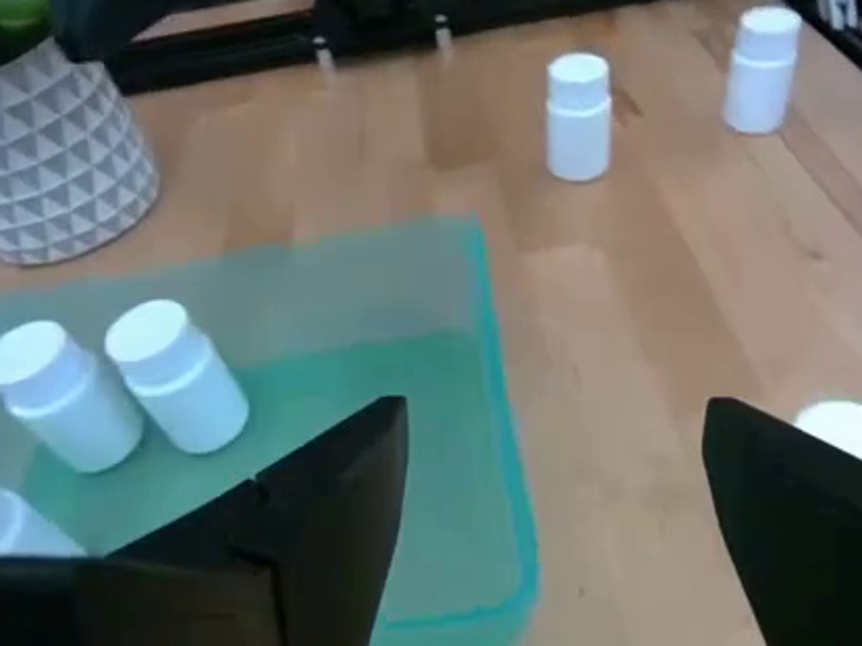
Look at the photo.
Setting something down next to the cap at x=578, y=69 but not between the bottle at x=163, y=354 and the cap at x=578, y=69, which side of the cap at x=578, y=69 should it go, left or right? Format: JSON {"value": "right"}
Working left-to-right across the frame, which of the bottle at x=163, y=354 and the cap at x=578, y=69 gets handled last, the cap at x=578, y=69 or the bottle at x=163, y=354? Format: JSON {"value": "the cap"}
